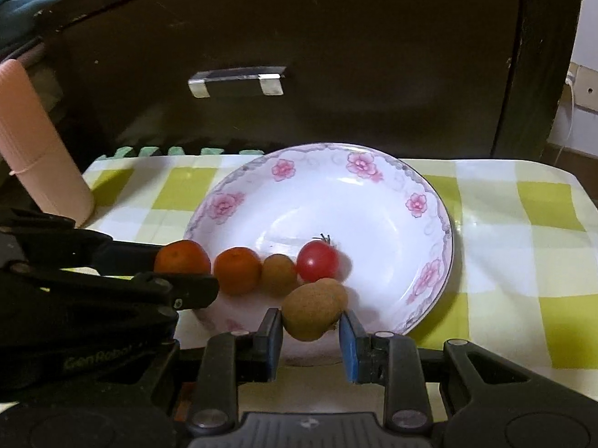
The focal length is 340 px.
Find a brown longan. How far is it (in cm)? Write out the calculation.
Position in the image: (313, 310)
Edge pixels: (299, 286), (330, 329)
Size in the image = √((330 - 299)² + (329 - 286)²) = 53 px
Physical size ≈ 2.3 cm
Distance = focal length · physical size / size in the image = 340 · 2.3 / 53 = 14.8 cm
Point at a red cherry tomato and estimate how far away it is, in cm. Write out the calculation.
Position in the image: (317, 261)
Edge pixels: (298, 275), (338, 250)
Size in the image = √((338 - 298)² + (275 - 250)²) = 47 px
Physical size ≈ 3.0 cm
Distance = focal length · physical size / size in the image = 340 · 3.0 / 47 = 21.7 cm
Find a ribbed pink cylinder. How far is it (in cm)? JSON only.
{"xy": [33, 141], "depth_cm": 21.6}
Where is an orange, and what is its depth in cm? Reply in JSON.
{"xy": [182, 257], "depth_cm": 17.2}
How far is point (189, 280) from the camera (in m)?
0.15
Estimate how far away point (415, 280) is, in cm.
20.6
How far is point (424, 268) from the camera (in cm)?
20.6
